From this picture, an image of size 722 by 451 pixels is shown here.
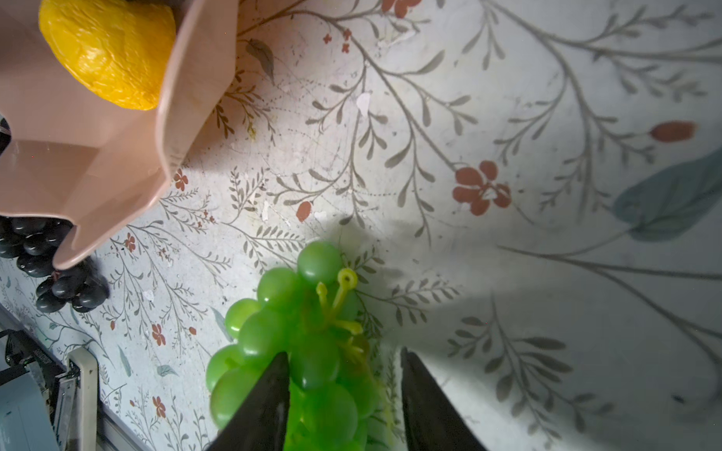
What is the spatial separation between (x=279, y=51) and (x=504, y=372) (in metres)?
0.164

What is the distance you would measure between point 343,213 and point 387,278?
34 mm

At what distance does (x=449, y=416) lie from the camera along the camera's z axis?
0.067m

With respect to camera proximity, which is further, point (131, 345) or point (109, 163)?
point (131, 345)

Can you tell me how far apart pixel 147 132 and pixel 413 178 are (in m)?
0.162

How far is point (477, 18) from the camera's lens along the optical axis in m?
0.091

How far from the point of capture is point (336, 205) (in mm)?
123

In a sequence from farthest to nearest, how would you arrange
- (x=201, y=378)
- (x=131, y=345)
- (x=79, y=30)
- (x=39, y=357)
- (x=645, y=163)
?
(x=39, y=357)
(x=131, y=345)
(x=201, y=378)
(x=79, y=30)
(x=645, y=163)

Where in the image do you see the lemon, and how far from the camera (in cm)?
(109, 52), 11.0 cm

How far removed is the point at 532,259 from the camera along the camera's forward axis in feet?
0.310

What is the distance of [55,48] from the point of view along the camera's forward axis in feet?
0.364

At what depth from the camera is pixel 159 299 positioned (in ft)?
0.646

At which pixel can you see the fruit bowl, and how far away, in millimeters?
(109, 165), 147 millimeters

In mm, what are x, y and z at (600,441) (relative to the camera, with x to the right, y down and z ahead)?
(79, 67, 94)

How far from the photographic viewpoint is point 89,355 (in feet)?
0.849

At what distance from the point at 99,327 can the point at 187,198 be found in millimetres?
201

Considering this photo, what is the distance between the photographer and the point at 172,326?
193 millimetres

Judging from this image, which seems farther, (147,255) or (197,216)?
(147,255)

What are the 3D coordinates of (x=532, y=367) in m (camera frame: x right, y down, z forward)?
(0.061, 0.048, 0.099)
